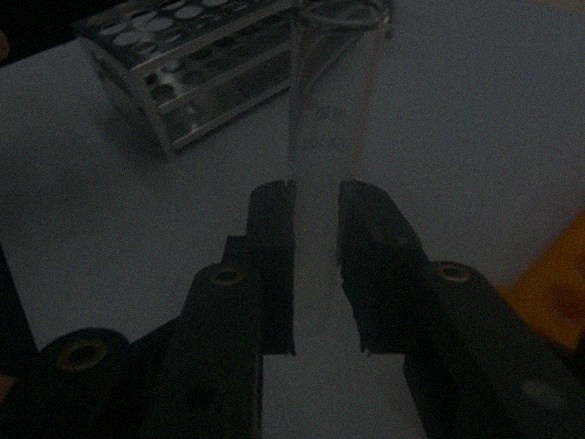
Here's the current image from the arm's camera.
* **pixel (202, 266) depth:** 22.3 cm.
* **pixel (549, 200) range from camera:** 23.0 cm.
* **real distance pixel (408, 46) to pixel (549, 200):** 19.7 cm.
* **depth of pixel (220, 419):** 4.5 cm.
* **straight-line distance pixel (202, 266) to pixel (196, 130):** 11.1 cm.
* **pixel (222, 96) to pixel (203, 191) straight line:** 7.7 cm.
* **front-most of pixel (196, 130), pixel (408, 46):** Pixel (196, 130).
